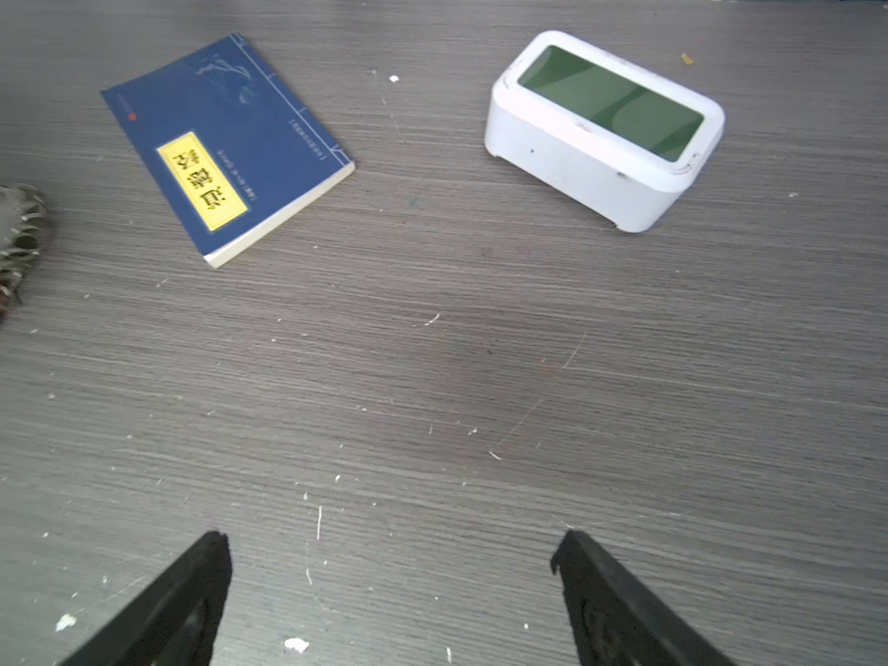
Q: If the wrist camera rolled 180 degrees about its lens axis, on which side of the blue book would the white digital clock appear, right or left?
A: Left.
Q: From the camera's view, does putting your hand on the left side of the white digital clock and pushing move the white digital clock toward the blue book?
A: No.
